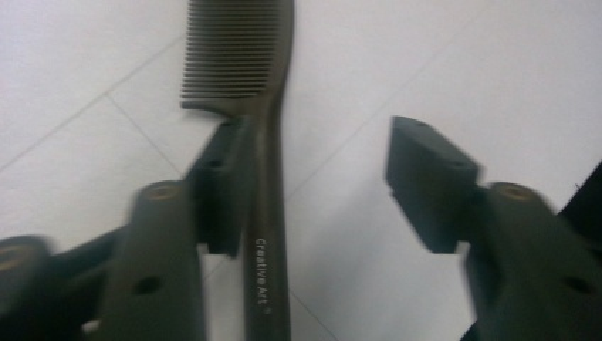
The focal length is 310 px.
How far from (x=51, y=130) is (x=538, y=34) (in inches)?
10.33

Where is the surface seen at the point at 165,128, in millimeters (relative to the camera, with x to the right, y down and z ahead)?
(-63, -20, 143)

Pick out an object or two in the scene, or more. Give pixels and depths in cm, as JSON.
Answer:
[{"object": "comb", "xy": [244, 64], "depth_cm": 14.9}]

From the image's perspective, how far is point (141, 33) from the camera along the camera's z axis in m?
0.147

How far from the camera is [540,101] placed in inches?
6.87

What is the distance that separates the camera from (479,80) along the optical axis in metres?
0.170

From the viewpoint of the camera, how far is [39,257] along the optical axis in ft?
0.200

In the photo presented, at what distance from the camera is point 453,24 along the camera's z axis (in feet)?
0.567

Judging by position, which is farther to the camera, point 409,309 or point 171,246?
point 409,309

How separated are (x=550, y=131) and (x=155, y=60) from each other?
0.214m

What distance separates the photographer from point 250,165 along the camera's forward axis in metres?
0.106

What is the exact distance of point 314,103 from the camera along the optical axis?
0.155 metres

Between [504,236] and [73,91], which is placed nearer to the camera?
[504,236]

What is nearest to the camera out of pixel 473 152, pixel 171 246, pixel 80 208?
pixel 171 246

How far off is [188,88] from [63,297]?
10.4 centimetres

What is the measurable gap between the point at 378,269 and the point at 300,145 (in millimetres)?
71

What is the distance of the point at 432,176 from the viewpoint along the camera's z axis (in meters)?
0.087

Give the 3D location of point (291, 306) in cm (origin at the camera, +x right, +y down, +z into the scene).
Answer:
(-0.4, 6.2, 14.0)
